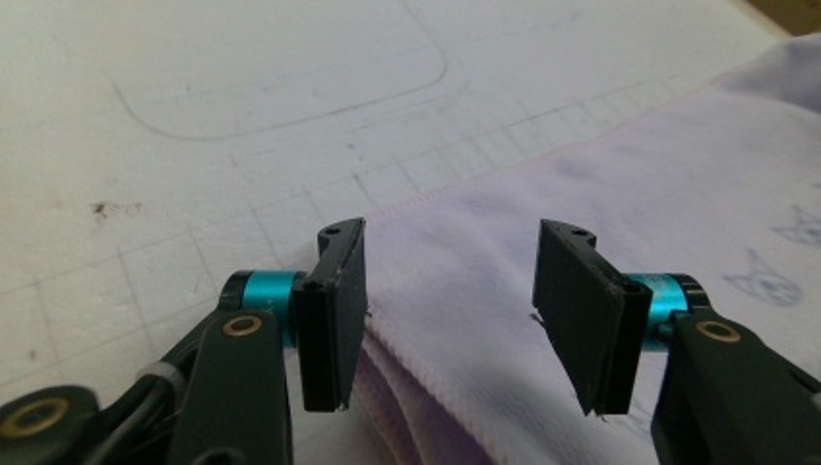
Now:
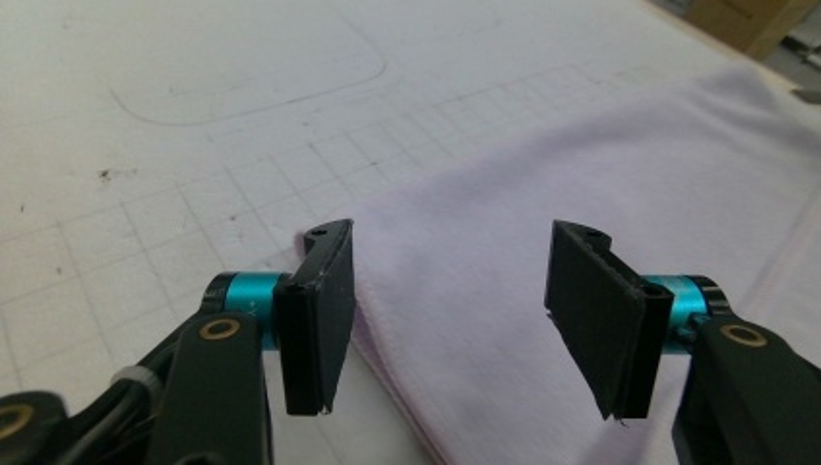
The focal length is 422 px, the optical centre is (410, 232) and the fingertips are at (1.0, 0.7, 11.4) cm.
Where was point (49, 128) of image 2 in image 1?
[33, 137]
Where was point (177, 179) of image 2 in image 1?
[190, 220]
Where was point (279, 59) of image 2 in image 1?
[323, 51]
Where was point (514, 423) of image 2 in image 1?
out of view
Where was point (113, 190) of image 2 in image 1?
[109, 234]
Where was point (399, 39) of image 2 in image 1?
[464, 32]
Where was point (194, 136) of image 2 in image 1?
[214, 157]
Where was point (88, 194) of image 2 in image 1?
[77, 238]
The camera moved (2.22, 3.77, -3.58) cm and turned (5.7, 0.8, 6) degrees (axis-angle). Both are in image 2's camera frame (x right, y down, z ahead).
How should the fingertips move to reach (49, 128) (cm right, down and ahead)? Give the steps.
In image 1: (33, 137)
Lens distortion: small
Without the rotation = (33, 137) rotated by (-5.7, -0.8, -6) degrees = (21, 219)
Shift in y = 219 − 128 = 91 px
Pixels from centre = 219 − 232 = -13 px
Depth = (focal length × move down − pixels from centre × move ahead) / shift = (422 × 3.77 − (-13) × (-3.58)) / 91 = (1590.94 − 46.54) / 91 = 1544.4 / 91 = 17.0 cm
Right of the camera ≈ -14.8 cm
Down from the camera ≈ -4.2 cm
From the fingertips = (right, down, depth) − fingertips = (-14.8, -4.2, 17.0) − (1.0, 0.7, 11.4) = (-15.8, -4.9, 5.6) cm
Between the fingers? no
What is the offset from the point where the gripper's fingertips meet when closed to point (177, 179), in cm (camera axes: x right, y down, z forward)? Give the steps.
In image 1: (190, 220)
Lens distortion: small
Without the rotation = (190, 220) rotated by (-5.7, -0.8, -6) degrees = (184, 286)
Shift in y = 286 − 179 = 107 px
Pixels from centre = 286 − 232 = 54 px
Depth = (focal length × move down − pixels from centre × move ahead) / shift = (422 × 3.77 − 54 × (-3.58)) / 107 = (1590.94 − (-193.32)) / 107 = 1784.26 / 107 = 16.7 cm
Right of the camera = (x − centre x) × depth / focal length = (177 − 410) × 16.7 / 422 = -9.2 cm
Down from the camera = (y − centre y) × depth / focal length = (179 − 232) × 16.7 / 422 = -2.1 cm
From the fingertips = (right, down, depth) − fingertips = (-9.2, -2.1, 16.7) − (1.0, 0.7, 11.4) = (-10.2, -2.8, 5.3) cm
Between the fingers? no
